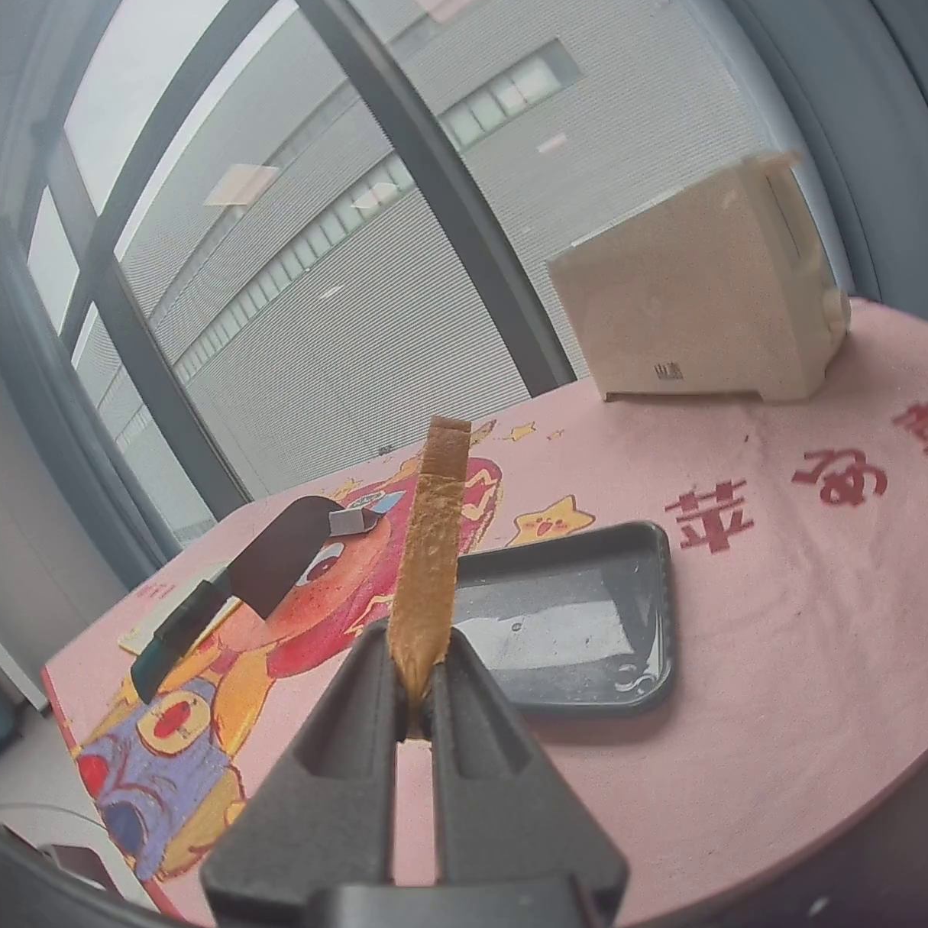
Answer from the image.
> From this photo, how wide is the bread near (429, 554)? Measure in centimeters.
1.2 cm
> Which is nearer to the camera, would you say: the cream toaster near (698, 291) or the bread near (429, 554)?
The bread
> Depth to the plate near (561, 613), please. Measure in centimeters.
18.0 cm
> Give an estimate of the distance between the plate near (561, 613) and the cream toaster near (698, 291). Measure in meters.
0.232 m
